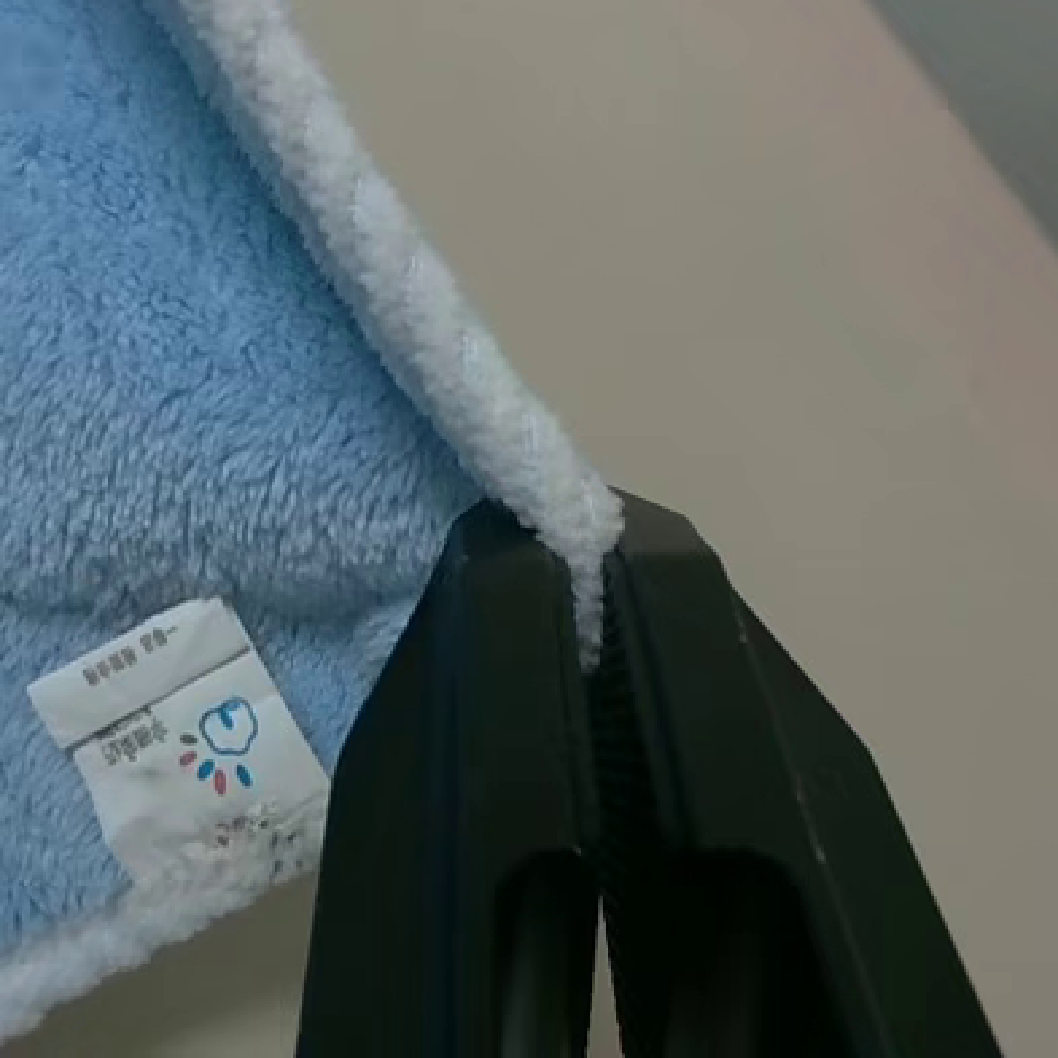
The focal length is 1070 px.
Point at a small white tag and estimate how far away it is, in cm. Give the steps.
Position in the image: (173, 722)
Edges: (123, 636), (228, 830)
Apparent size = sqrt((228 - 123)^2 + (830 - 636)^2) = 221 px
Real size: about 2.0 cm
Depth = focal length * real size / apparent size = 1070 * 2.0 / 221 = 9.7 cm
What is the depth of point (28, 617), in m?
0.100
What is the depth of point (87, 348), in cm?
10.0
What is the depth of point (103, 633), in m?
0.101
